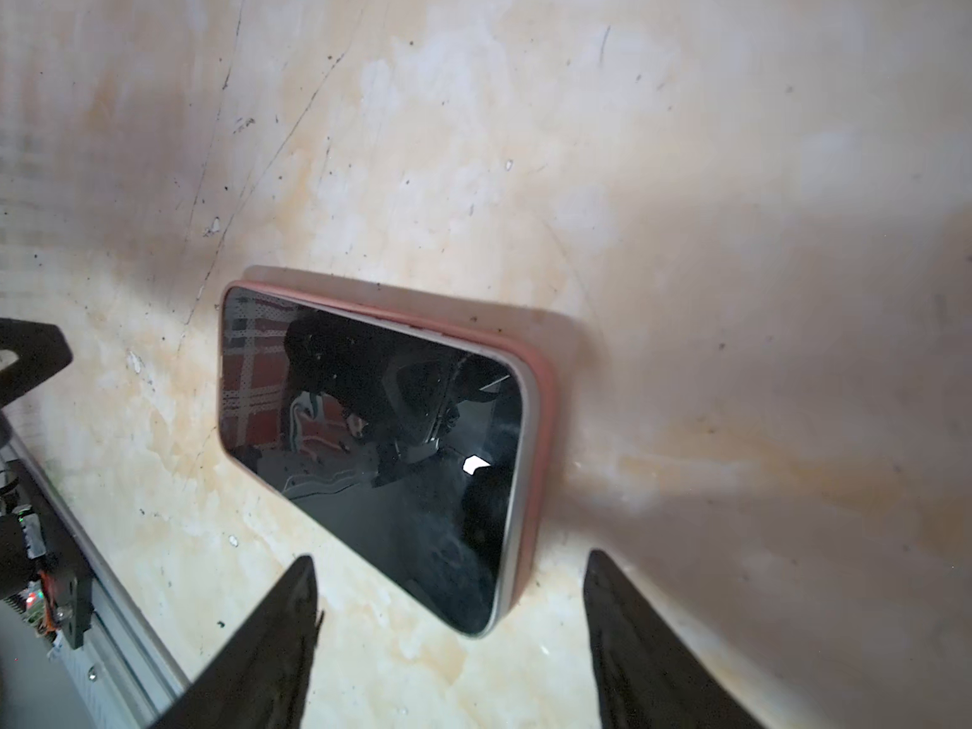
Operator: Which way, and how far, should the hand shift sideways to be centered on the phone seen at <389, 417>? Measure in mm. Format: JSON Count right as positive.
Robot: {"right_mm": -15}
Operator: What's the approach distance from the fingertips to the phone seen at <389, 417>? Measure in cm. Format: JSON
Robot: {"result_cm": 4.2}
